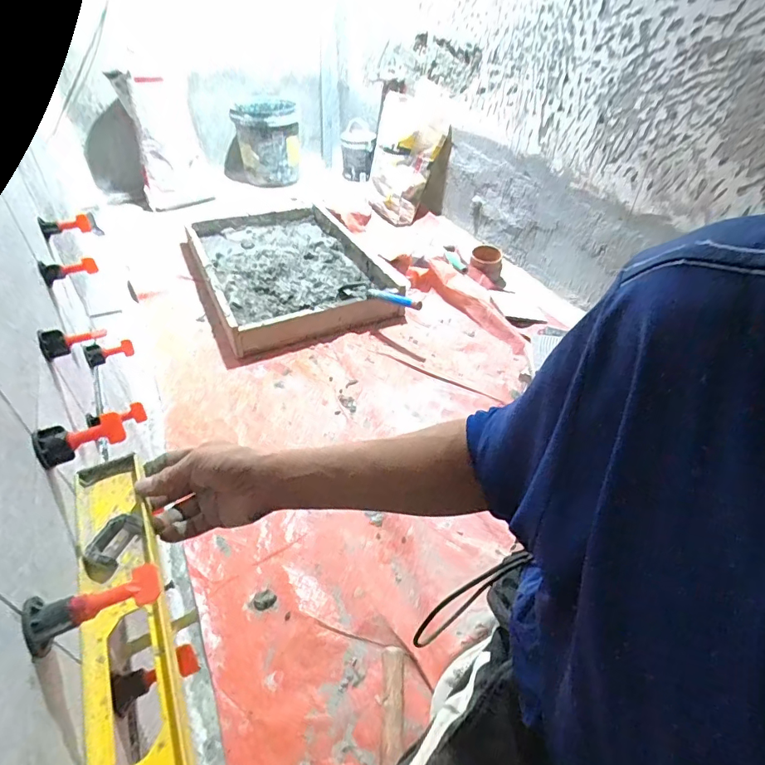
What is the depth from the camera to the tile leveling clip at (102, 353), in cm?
67.8
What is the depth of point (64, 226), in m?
0.657
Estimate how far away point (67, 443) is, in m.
0.366
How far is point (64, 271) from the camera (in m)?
0.573
